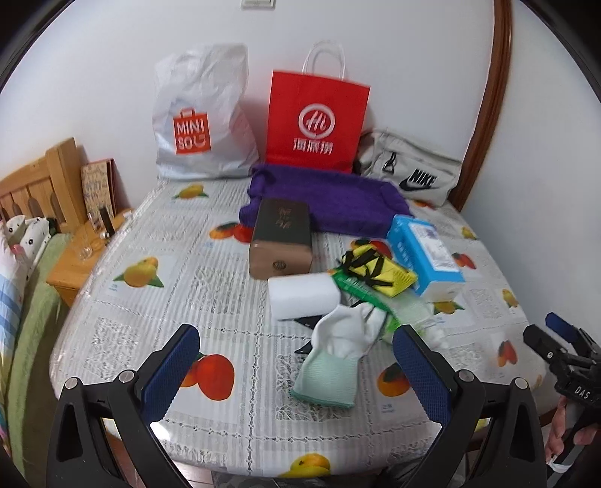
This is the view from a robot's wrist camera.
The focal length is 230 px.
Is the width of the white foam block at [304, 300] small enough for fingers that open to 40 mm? No.
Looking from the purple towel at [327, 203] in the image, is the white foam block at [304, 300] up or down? Down.
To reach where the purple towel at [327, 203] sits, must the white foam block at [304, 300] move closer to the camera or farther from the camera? Farther.
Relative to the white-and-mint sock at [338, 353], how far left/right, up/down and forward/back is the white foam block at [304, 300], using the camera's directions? Left 36 mm, up 54 mm, forward 29 mm.
